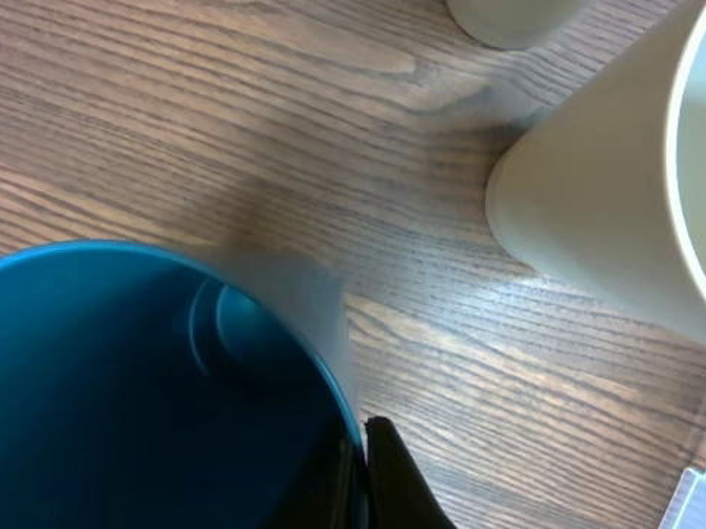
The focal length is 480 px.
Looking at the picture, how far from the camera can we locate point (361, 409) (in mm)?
251

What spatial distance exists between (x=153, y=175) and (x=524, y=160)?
7.13 inches

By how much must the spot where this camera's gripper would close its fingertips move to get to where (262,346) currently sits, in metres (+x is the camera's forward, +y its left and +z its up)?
(0.136, 0.044, -0.005)

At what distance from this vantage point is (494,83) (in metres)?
0.235

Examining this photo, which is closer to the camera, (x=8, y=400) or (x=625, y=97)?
(x=625, y=97)

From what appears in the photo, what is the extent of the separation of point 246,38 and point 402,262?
0.137 metres

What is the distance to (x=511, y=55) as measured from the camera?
0.234 m

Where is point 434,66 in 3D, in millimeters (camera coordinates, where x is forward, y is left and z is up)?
(236, -41, 98)

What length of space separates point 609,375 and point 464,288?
0.291ft

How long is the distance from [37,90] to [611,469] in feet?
1.173

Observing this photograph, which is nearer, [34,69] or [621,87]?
[621,87]

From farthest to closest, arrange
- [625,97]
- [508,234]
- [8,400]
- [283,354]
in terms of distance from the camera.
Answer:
[283,354], [508,234], [8,400], [625,97]

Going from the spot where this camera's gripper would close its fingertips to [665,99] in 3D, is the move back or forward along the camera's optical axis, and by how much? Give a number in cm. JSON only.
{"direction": "back", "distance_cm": 2.1}

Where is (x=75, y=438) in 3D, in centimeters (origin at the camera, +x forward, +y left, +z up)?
(12.9, 7.5, -4.7)

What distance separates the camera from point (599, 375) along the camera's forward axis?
0.244 metres

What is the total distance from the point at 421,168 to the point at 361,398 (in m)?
0.123

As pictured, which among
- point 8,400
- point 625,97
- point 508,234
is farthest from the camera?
point 508,234

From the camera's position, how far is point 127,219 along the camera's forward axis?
0.248 m

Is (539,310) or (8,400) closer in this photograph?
(8,400)

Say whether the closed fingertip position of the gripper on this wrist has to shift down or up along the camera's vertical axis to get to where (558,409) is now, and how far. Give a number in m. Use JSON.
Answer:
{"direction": "down", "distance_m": 0.042}

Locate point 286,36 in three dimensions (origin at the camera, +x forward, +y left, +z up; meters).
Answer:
(0.238, 0.033, 0.114)

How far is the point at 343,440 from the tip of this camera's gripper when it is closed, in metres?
0.017

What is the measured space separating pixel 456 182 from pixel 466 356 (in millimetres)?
89

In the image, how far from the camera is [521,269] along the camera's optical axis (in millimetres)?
241

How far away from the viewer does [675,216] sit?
0.074 m

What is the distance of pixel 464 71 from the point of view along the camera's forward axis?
0.236 m

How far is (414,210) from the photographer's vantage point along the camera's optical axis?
24.2cm
